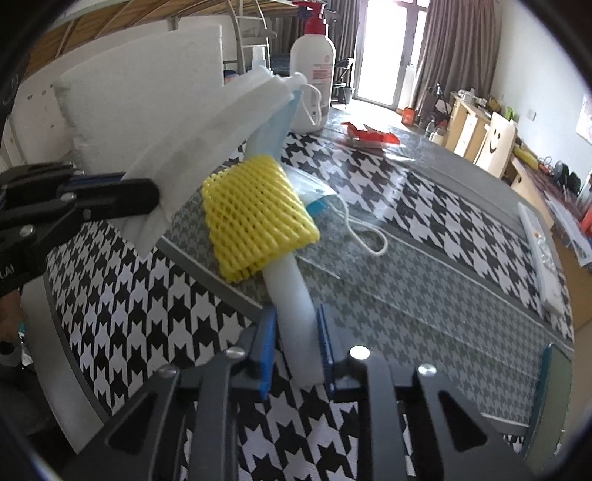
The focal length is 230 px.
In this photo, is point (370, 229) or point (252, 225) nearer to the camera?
point (252, 225)

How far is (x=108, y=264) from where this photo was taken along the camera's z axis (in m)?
0.143

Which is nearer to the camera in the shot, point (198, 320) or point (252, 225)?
point (198, 320)

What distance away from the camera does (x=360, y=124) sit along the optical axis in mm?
267

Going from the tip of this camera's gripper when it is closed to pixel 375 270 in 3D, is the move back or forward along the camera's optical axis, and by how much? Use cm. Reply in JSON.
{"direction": "forward", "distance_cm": 2.2}

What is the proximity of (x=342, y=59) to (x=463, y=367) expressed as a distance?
153.77 inches

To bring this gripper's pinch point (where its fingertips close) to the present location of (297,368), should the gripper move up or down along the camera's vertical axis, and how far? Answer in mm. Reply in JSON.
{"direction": "down", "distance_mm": 23}

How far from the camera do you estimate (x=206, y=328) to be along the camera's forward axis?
122 mm

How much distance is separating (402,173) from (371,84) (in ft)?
12.515

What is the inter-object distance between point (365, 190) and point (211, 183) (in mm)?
143

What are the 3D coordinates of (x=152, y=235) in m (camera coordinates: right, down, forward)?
(-0.073, -0.009, 0.099)

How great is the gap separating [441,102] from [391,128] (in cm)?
277.8

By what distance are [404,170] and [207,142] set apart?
23.5 cm

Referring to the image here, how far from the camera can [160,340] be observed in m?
0.113

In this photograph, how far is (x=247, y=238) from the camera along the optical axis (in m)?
0.139

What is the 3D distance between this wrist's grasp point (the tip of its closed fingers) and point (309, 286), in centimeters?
2.1

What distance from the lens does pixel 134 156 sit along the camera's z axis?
16.1 centimetres

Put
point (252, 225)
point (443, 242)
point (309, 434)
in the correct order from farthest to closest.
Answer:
point (443, 242)
point (252, 225)
point (309, 434)

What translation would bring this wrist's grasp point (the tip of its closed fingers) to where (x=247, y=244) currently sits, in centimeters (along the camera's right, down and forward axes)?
(-3.1, -4.1, 0.8)

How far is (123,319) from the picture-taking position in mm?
117

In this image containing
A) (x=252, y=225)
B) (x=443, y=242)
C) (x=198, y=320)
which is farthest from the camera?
(x=443, y=242)

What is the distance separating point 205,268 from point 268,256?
1.94 inches

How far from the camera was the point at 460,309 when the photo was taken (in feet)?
0.433

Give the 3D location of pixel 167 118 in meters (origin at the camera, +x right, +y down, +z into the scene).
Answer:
(-0.125, -0.130, 0.166)

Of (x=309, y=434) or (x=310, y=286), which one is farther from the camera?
(x=310, y=286)

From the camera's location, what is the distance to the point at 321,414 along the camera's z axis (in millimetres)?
95

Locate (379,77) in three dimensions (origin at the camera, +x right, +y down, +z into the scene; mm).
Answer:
(1313, -2774, 2639)
